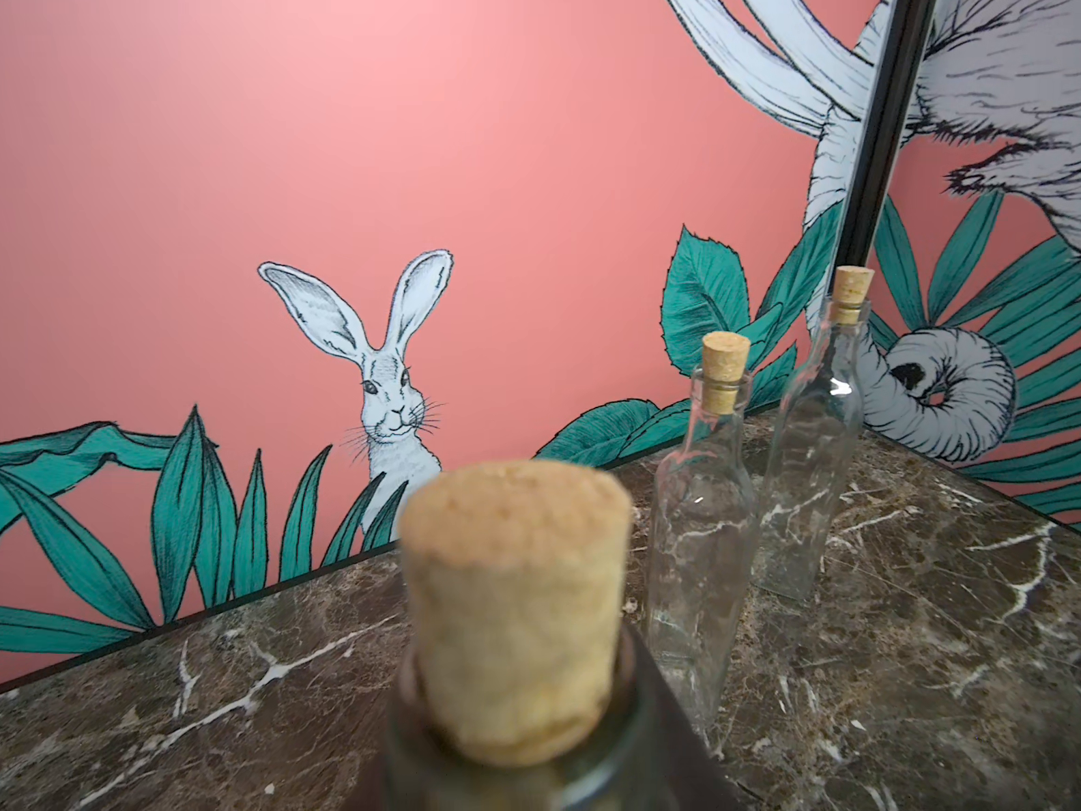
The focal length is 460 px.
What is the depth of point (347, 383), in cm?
44.7
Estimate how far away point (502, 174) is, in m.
0.442
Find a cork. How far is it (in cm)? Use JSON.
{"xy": [724, 345], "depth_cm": 22.6}
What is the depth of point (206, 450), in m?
0.412
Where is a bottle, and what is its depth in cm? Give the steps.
Pixel: (819, 416)
Edge pixels: (772, 591), (861, 267)
Size in the image = √((861 - 772)² + (591 - 267)²) = 336 px
Physical size ≈ 27.1 cm
Distance = focal length × physical size / size in the image = 460 × 27.1 / 336 = 37.1 cm
